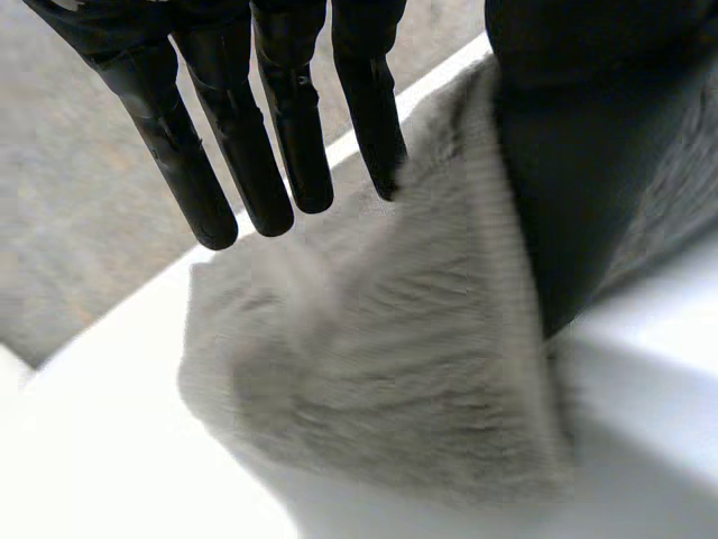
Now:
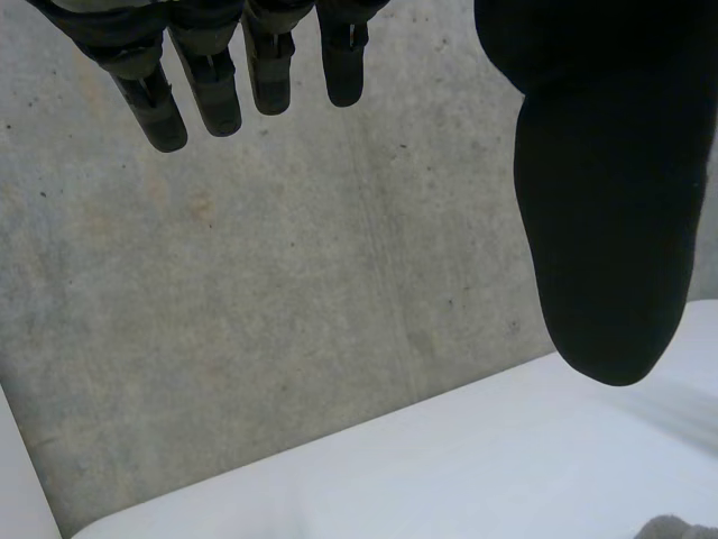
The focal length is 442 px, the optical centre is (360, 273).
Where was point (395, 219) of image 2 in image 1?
out of view
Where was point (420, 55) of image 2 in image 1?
out of view
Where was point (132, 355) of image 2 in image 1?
[6, 150]
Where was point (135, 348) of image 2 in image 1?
[4, 141]
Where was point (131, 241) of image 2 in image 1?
out of view
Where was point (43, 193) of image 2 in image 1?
out of view
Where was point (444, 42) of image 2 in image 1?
out of view
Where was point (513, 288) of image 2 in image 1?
out of view
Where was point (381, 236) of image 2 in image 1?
out of view
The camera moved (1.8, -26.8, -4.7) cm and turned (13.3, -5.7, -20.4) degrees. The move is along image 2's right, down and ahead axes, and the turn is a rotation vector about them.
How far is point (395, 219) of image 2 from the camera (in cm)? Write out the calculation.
Match in image 1: out of view, so can't triangulate
Depth by eye: about 71.9 cm
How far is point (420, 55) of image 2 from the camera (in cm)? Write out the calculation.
Match in image 1: out of view, so can't triangulate
Depth by eye: about 70.1 cm
